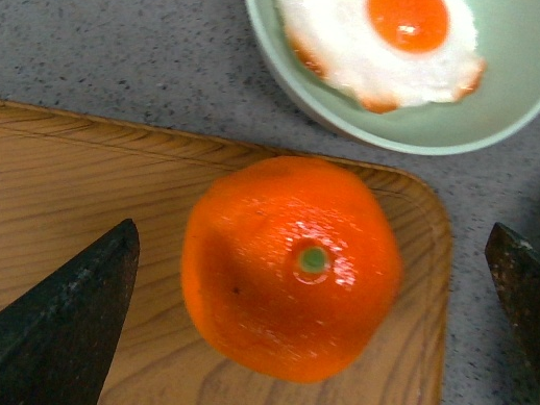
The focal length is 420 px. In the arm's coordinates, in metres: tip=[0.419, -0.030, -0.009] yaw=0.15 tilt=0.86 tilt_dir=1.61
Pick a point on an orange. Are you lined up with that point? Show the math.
Orange: at (291, 264)
Going straight down, the gripper lands at: (301, 243)
Gap right in the image ≈ -0.002 m
Gap up in the image ≈ -0.006 m
Image right, in the arm's axes = (cos(yaw), sin(yaw)) = (cos(0.15), sin(0.15)) = (0.989, 0.149)
Image up, in the arm's axes = (-sin(yaw), cos(yaw)) = (-0.149, 0.989)
Move = gap right × image right + gap up × image up = -0.002 × (0.989, 0.149) + (-0.006) × (-0.149, 0.989) = (-0.001, -0.006) m
Goal = tip + move = (0.419, -0.030) + (-0.001, -0.006) = (0.418, -0.036) m
Length of the move = √((-0.001)² + (-0.006)²) = 0.006 m
Lined up (within 0.02 m)? 0.006 < 0.02, so yes
